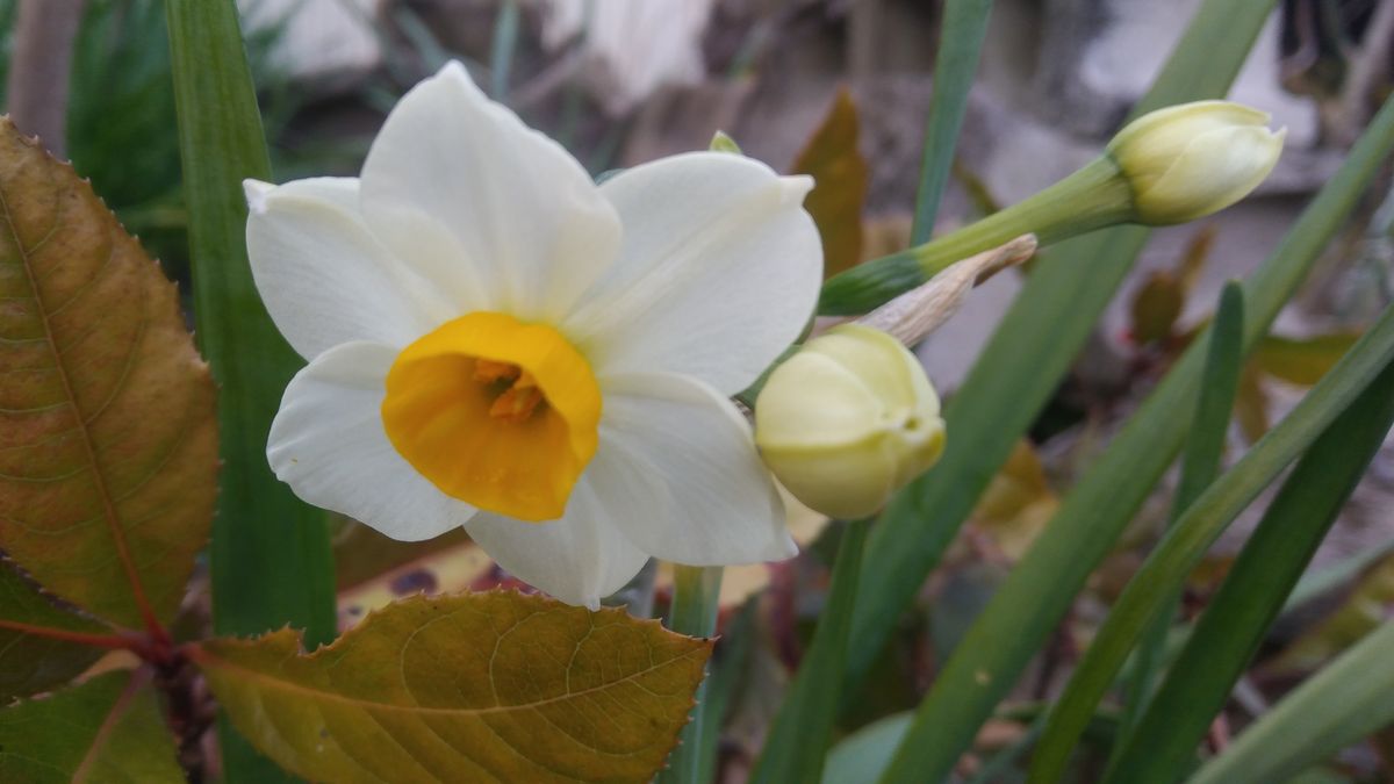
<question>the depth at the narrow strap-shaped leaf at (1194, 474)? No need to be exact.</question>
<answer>12cm or so.</answer>
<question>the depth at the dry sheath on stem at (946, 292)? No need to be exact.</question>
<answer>9cm or so.</answer>
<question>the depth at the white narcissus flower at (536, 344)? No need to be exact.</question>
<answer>9cm or so.</answer>
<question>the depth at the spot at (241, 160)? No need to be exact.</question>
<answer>11cm or so.</answer>
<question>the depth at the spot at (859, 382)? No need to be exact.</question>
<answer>8cm or so.</answer>
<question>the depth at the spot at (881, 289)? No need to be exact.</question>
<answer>10cm or so.</answer>
